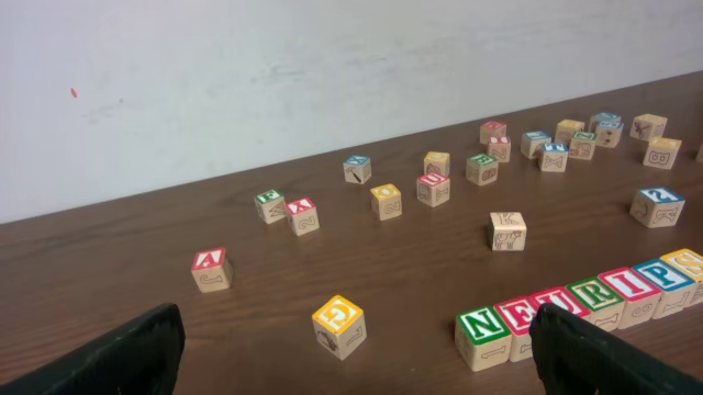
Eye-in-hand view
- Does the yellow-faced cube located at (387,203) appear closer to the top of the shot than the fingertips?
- Yes
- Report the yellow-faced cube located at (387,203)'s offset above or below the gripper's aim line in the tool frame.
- Down: 120 mm
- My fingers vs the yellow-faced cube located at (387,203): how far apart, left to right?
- Right: 39 mm
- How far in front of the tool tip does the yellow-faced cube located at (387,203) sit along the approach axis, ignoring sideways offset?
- 307 mm
